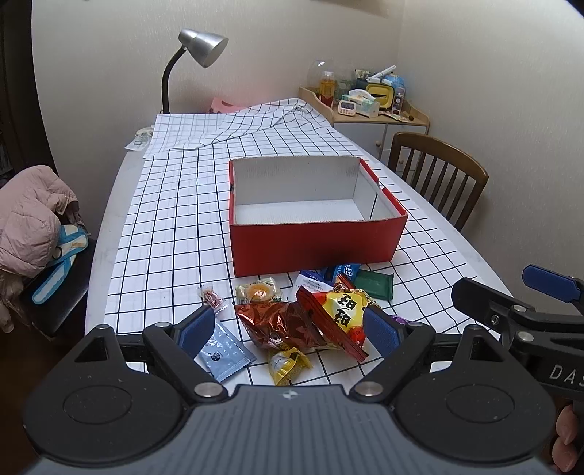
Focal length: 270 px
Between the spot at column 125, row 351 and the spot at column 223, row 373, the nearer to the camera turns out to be the spot at column 125, row 351.
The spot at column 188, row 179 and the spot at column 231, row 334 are 46.8 cm apart.
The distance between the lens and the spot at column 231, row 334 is 35.0 cm.
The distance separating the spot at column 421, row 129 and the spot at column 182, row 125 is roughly 114.5 cm.
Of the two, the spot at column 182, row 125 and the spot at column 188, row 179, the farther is the spot at column 182, row 125.
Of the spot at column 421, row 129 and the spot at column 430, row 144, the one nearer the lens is the spot at column 430, row 144.
